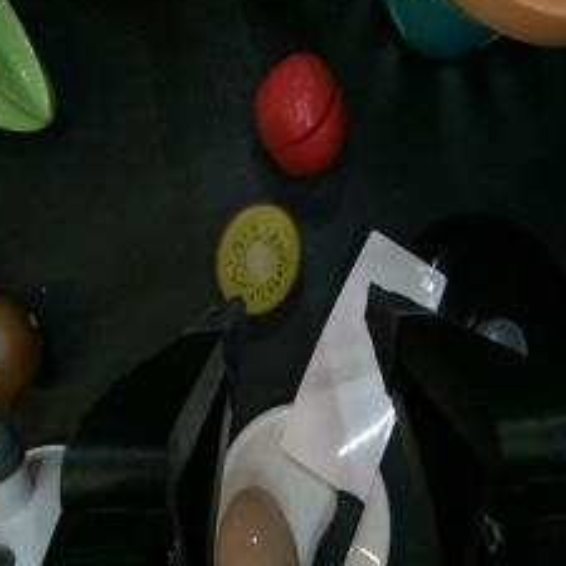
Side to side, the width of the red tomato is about 0.057 m.
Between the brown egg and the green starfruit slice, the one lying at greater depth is the green starfruit slice.
